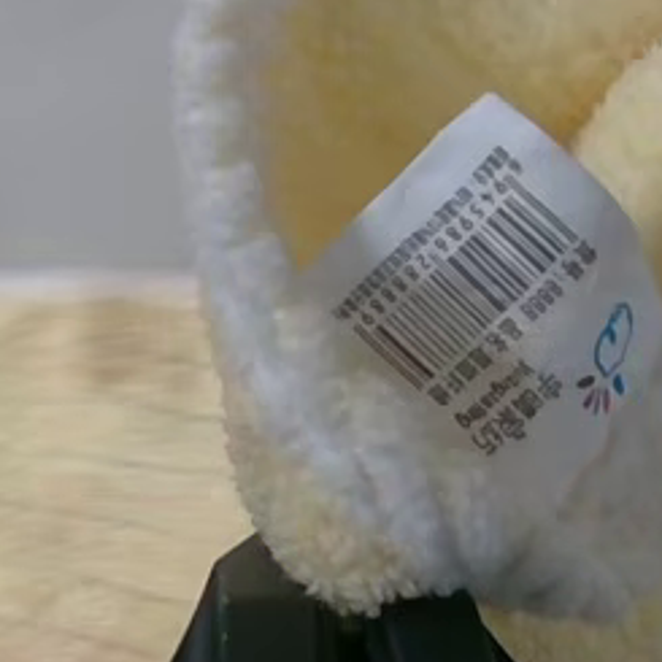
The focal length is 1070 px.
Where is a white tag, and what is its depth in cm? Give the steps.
Location: (482, 260)
Opposite edges: (390, 187), (620, 412)
Apparent span = √((620 - 390)² + (412 - 187)²) = 322 px
True span ≈ 2.7 cm
Distance = focal length · true span / apparent span = 1070 · 2.7 / 322 = 9.0 cm
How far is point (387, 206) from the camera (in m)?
0.091
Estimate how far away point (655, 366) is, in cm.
8.5
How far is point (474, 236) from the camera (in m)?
0.089
